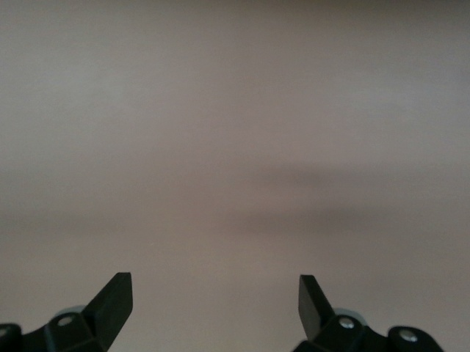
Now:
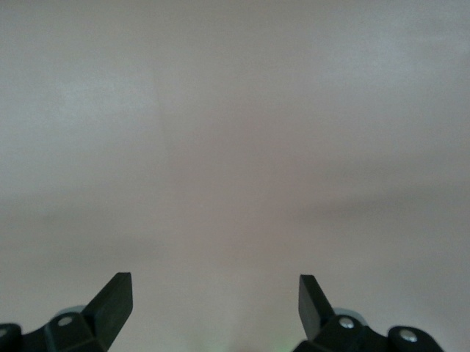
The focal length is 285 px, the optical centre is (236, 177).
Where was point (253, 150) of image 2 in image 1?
[325, 211]
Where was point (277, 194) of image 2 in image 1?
[339, 259]
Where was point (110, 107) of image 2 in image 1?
[181, 142]
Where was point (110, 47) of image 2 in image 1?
[195, 77]
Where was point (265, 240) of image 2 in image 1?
hidden
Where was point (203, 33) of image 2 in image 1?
[299, 82]
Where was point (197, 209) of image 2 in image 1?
[252, 264]
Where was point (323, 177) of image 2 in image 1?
[388, 248]
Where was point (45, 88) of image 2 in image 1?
[110, 108]
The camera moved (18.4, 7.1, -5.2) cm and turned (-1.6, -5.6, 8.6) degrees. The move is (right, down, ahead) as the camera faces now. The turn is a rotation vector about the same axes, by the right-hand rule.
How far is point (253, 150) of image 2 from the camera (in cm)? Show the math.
Same point in image 1: (325, 211)
Lens distortion: small
Corrected for the turn = (325, 211) rotated by (1.6, 5.6, -8.6) degrees = (360, 188)
Parallax in x = 360 − 253 = 107 px
Pixels from centre = 360 − 236 = 124 px
Depth = (focal length × move right − pixels from centre × move ahead) / parallax = (285 × 18.4 − 124 × (-5.2)) / 107 = (5244 − (-644.8)) / 107 = 5888.8 / 107 = 55.0 cm
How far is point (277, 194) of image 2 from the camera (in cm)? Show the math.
Same point in image 1: (339, 259)
Lens distortion: small
Corrected for the turn = (339, 259) rotated by (1.6, 5.6, -8.6) degrees = (382, 235)
Parallax in x = 382 − 277 = 105 px
Pixels from centre = 382 − 236 = 146 px
Depth = (focal length × move right − pixels from centre × move ahead) / parallax = (285 × 18.4 − 146 × (-5.2)) / 105 = (5244 − (-759.2)) / 105 = 6003.2 / 105 = 57.2 cm
